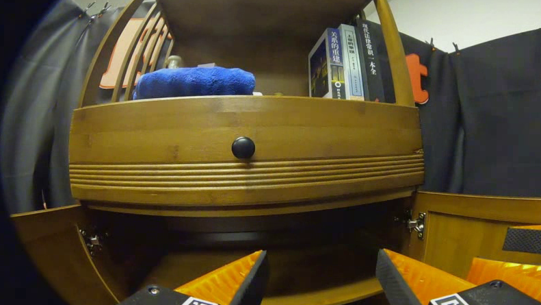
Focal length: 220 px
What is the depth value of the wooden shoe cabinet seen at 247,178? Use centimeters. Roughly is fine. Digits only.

23

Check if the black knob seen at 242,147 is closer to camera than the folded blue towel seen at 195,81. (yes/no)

yes

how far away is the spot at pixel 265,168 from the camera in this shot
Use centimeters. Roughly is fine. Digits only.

24

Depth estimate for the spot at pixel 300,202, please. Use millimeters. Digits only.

243

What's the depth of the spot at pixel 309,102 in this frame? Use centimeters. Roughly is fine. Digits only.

25

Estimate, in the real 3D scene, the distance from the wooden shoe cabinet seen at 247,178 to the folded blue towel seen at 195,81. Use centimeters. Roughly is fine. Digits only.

16

